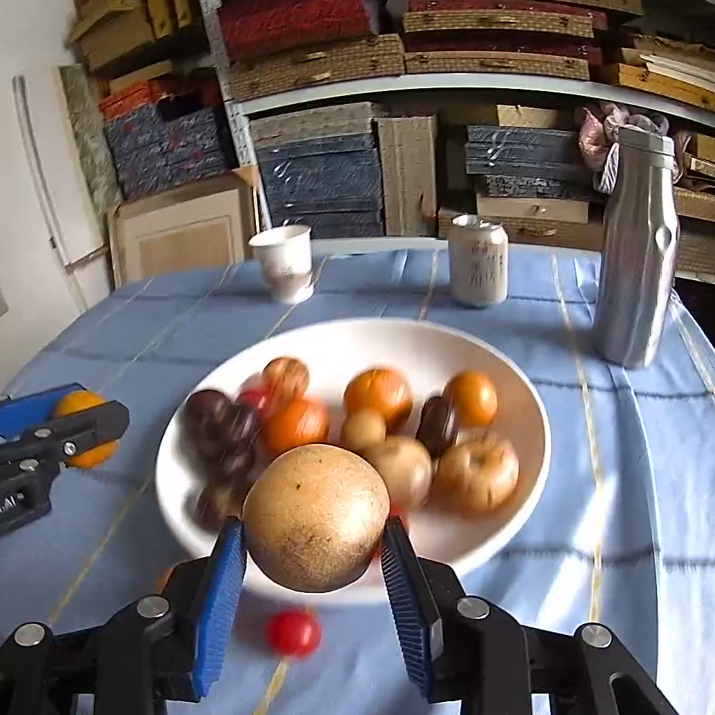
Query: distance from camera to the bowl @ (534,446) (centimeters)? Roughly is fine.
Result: 23 centimeters
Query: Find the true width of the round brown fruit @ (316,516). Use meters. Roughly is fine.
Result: 0.04 meters
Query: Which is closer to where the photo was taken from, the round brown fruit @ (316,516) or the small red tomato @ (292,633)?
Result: The round brown fruit
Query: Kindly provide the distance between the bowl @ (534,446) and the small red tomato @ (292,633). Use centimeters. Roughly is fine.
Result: 17 centimeters
